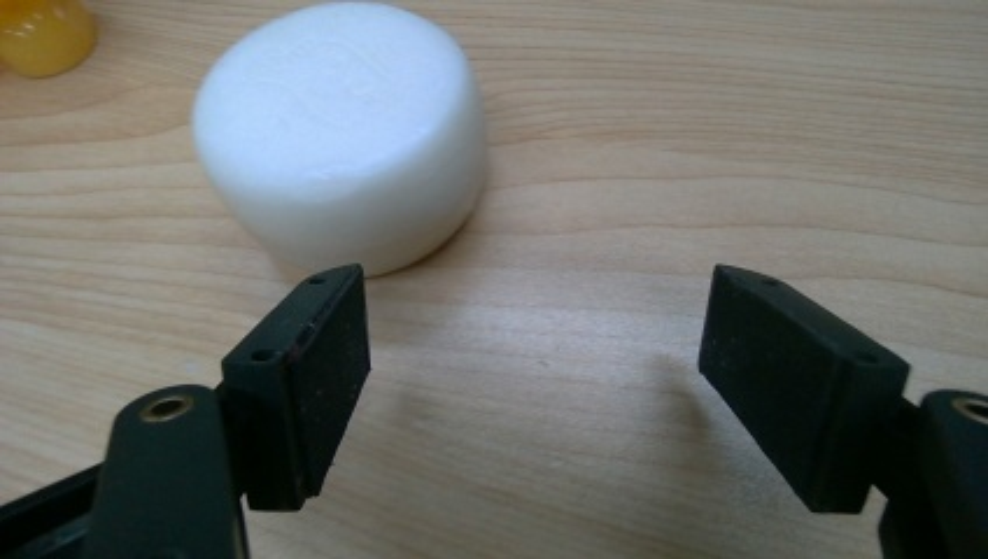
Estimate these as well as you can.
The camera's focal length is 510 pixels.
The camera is 11.2 cm above the table.
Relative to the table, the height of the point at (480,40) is 0.0 cm.
